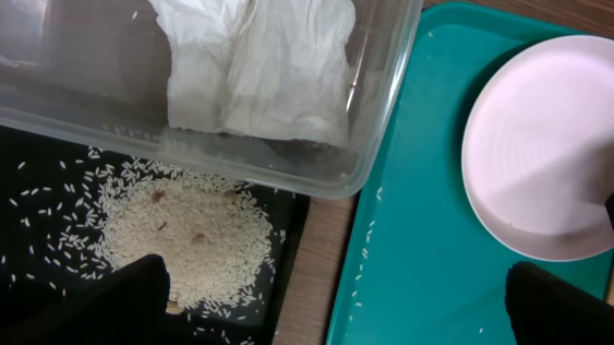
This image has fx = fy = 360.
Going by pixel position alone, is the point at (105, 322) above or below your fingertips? Below
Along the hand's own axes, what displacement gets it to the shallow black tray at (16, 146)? Left 254mm, then down 48mm, then forward 179mm
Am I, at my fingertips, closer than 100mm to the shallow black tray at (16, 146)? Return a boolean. False
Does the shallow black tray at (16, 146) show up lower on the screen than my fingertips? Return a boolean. False
